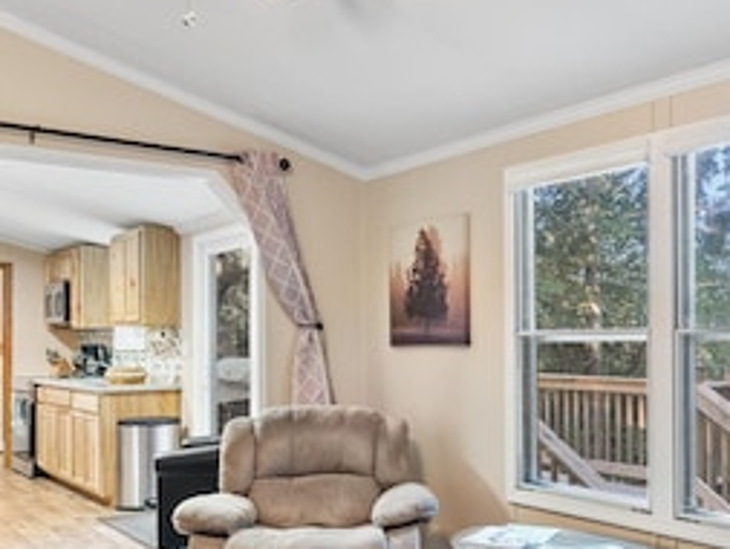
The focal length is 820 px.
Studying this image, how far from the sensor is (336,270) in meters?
4.88

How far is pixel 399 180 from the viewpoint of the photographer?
15.6ft

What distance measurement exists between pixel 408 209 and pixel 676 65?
74.5 inches

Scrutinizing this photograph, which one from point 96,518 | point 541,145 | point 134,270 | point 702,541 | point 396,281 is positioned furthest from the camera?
point 134,270

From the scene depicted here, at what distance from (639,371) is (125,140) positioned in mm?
2729

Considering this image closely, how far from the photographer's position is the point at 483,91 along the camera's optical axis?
368 centimetres

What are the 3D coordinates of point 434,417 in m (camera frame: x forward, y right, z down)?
(4.38, 0.39, 0.79)

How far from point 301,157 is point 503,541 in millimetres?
2575

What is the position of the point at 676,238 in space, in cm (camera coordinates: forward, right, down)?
(316, 126, -14)

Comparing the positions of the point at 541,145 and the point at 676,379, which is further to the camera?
the point at 541,145

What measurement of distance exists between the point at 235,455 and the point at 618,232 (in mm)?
2048

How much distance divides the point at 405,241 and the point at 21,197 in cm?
387

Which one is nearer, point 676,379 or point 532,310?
point 676,379

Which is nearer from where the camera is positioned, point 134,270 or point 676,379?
point 676,379

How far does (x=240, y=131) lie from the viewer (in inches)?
183

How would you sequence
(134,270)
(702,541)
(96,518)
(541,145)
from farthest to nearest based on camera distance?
(134,270) > (96,518) > (541,145) > (702,541)

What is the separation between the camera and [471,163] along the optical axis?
423 centimetres

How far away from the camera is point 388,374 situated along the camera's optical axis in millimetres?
4728

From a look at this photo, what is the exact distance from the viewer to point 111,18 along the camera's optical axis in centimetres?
382

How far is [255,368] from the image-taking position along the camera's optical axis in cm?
474

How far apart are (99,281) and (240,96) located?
4251 millimetres

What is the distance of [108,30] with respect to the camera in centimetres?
395

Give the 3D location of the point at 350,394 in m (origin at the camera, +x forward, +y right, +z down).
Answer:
(4.84, -0.06, 0.72)
